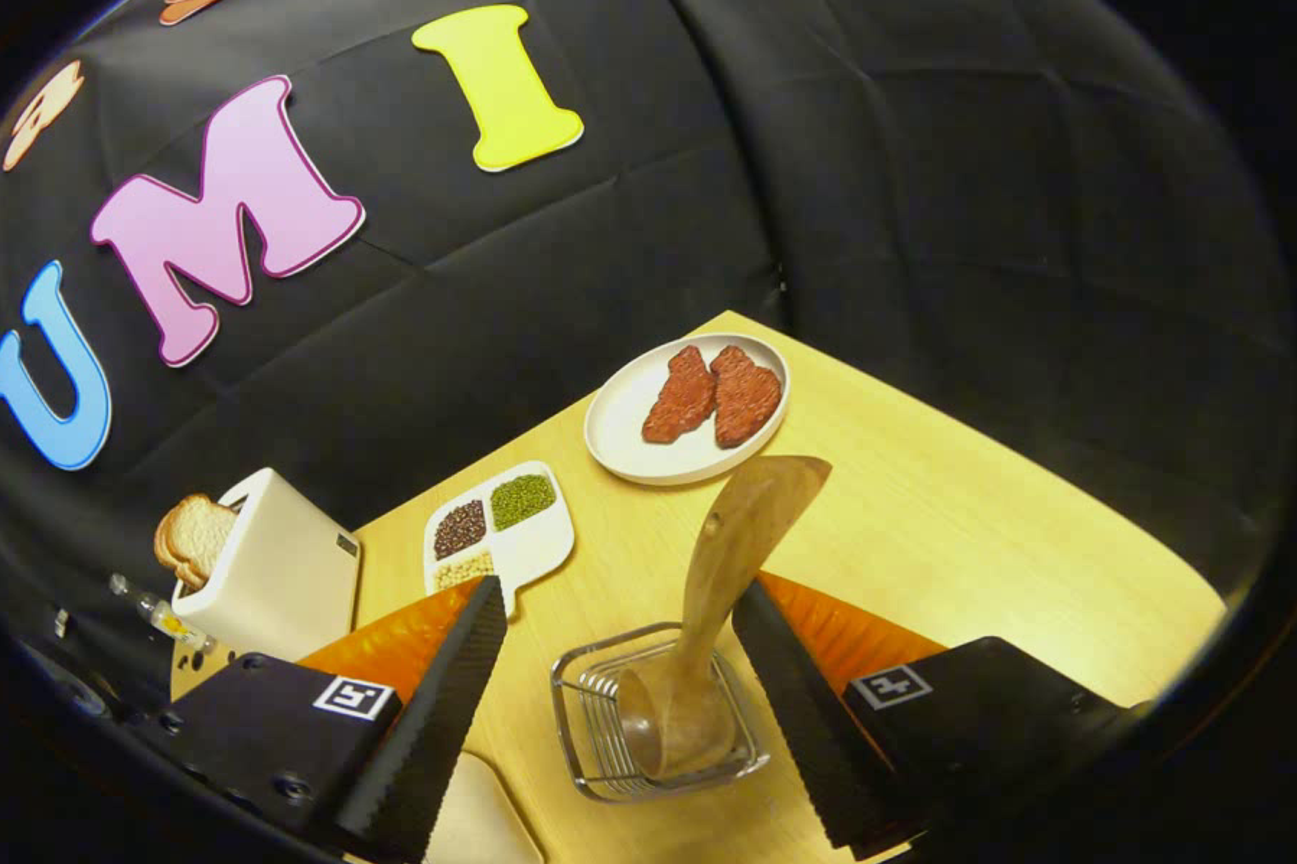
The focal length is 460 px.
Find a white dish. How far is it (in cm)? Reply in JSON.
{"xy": [688, 460], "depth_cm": 39.3}
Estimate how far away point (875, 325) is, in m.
0.720
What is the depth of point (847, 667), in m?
0.074
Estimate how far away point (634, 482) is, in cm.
40.6
